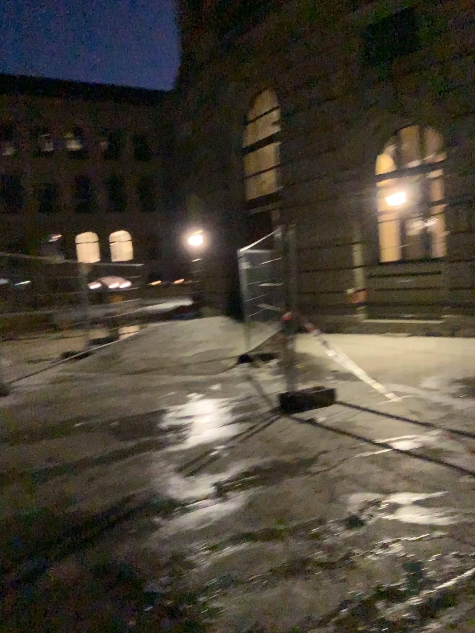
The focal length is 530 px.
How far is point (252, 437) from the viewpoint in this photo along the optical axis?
4.75 m

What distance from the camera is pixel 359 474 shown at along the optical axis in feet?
12.4

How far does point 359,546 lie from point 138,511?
4.59 feet

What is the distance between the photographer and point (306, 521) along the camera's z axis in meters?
3.12

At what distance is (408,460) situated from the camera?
3982 mm

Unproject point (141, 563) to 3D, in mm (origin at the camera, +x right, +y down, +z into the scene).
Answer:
(-496, 1322, 2740)

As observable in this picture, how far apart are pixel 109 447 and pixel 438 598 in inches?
123

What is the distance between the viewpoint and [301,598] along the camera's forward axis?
2.39 meters

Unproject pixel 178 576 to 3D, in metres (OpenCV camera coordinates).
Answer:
(-0.29, 1.32, 2.61)

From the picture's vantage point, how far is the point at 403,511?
10.4 ft

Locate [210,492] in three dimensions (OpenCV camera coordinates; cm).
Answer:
(-18, 126, 363)

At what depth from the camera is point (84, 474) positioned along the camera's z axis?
408 cm

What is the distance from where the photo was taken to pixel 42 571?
2709 mm

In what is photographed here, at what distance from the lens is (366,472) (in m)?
3.81
